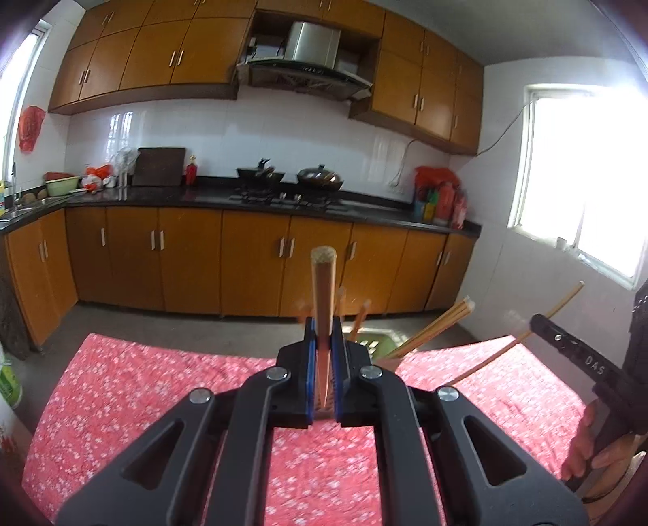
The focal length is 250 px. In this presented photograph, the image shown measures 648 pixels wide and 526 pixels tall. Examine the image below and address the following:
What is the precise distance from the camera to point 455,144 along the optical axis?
1.684 m

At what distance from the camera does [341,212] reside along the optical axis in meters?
1.472

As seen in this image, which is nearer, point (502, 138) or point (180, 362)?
point (180, 362)

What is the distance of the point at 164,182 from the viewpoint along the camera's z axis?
1.462 metres

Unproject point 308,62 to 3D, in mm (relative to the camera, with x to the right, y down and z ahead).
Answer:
(-87, -1174, 1096)

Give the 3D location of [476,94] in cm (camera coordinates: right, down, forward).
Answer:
(136.6, -151.2, 151.6)

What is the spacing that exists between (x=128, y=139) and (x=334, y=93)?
162.3 centimetres

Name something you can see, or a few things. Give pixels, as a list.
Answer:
- holder (388, 363)

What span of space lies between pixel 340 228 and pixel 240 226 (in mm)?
573

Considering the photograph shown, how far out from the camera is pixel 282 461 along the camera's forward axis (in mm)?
260

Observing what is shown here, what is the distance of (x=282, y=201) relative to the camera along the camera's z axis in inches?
56.30

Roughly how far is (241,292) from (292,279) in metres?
0.322

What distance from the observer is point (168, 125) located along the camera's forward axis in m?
1.374

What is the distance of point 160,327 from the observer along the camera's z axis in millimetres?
1262

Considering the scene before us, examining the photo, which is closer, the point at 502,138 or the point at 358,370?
the point at 358,370

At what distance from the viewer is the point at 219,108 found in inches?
56.97

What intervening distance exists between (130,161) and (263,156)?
41.32 inches

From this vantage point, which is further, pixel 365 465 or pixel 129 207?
pixel 129 207
